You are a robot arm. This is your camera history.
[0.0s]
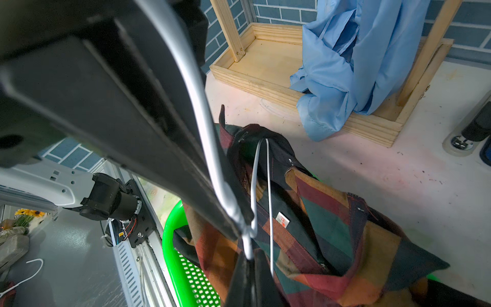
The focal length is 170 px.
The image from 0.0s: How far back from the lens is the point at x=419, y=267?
about 0.15 m
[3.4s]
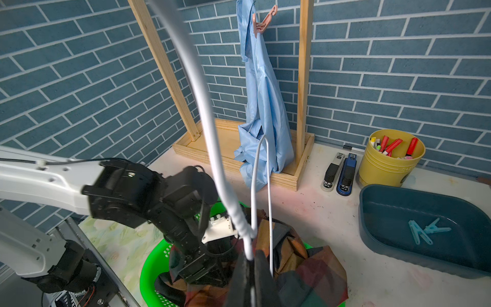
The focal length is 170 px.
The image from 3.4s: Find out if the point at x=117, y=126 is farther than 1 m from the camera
no
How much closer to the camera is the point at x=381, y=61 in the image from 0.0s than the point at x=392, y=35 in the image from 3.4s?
0.22 m
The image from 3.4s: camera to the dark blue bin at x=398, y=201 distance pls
about 0.47 m
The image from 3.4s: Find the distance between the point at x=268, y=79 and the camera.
about 0.35 m
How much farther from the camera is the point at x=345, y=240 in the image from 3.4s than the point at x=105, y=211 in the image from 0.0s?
0.07 m
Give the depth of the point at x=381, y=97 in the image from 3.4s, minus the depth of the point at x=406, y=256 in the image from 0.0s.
0.37 m
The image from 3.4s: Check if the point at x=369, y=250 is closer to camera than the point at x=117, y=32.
yes
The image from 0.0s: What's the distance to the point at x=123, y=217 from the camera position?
about 0.44 m
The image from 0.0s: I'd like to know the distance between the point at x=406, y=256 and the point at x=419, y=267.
about 0.01 m
